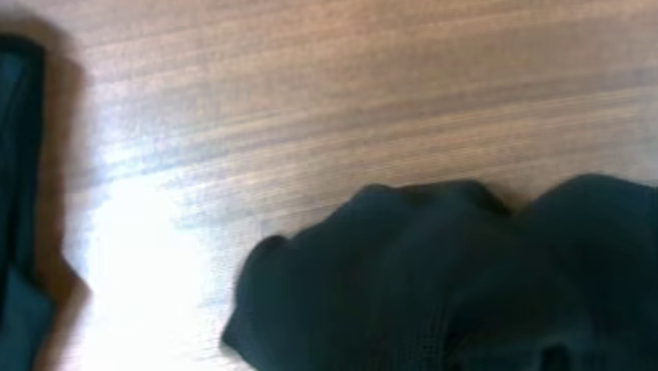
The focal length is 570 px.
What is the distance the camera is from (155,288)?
0.40m

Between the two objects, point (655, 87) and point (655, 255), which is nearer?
point (655, 255)

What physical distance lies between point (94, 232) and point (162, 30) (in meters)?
0.14

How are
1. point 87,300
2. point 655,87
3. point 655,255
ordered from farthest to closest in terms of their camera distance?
1. point 87,300
2. point 655,87
3. point 655,255

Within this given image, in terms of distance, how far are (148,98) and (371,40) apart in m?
0.15

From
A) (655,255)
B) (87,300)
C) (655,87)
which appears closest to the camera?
(655,255)

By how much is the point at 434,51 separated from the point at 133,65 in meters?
0.20

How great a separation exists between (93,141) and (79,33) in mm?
75

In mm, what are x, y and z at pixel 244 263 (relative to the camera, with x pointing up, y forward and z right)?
(-52, 389, -54)

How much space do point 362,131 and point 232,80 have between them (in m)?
0.10

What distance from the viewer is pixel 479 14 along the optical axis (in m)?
0.38

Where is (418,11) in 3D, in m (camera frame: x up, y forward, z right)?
(0.121, 0.384, 0.062)

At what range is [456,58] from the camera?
38.0 centimetres

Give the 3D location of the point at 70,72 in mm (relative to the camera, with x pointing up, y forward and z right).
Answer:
(77, 410, -172)

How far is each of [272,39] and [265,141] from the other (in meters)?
0.07

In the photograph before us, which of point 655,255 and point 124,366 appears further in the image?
point 124,366

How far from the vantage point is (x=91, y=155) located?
0.41m

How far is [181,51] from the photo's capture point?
402 mm

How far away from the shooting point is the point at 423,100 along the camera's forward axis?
38.1cm

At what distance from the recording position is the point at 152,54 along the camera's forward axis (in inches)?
15.93

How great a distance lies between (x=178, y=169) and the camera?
39.8 centimetres

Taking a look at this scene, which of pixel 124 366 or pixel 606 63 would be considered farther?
pixel 124 366

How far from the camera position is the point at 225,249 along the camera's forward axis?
39.2 centimetres
